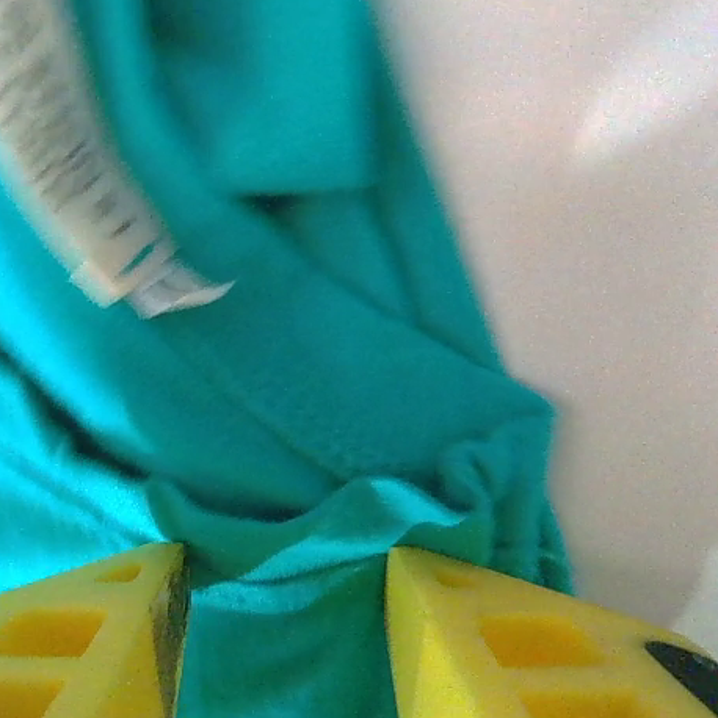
| the white care label @ column 33, row 149 vertical offset from gripper line, tool frame | 6 cm up |
| the white care label @ column 33, row 149 distance from viewpoint | 9 cm |
| the white care label @ column 33, row 149 left or right of hand | left |
